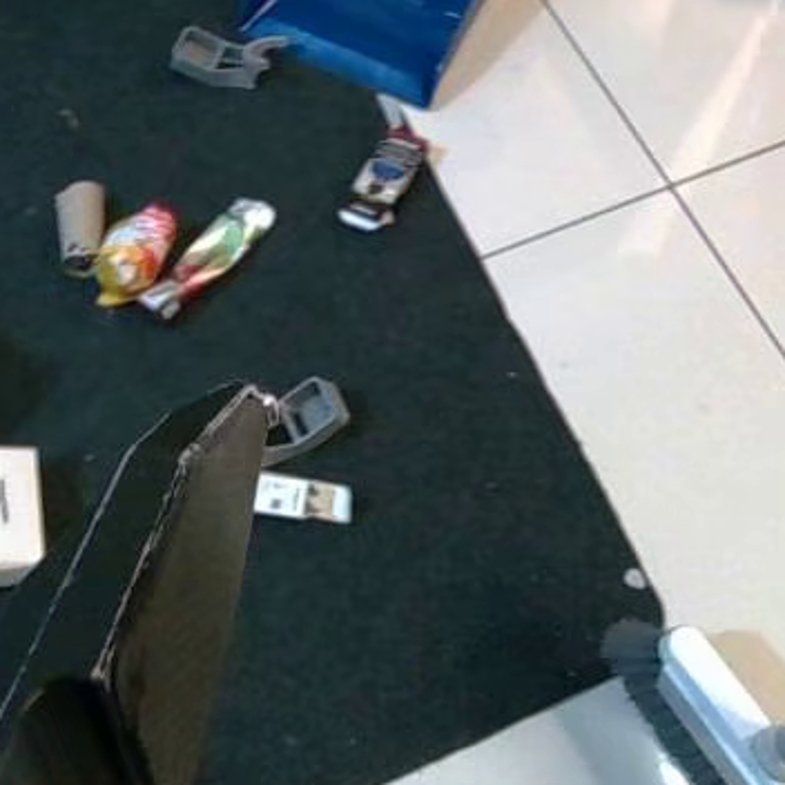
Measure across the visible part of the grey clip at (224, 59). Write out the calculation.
Physical span ~ 10.6 cm
Edge pixels: (173, 52), (268, 65)
Apparent span = sqrt((268 - 173)**2 + (65 - 52)**2) = 96 px
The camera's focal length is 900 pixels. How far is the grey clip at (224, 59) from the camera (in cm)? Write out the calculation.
Distance from the camera = focal length * physical span / apparent span = 900 * 10.6 / 96 = 99.4 cm
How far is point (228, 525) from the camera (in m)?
0.095
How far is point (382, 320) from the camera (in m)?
0.882
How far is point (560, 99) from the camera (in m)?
1.023
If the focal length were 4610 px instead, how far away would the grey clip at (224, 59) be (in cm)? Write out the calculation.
Distance from the camera = focal length * physical span / apparent span = 4610 * 10.6 / 96 = 509.0 cm
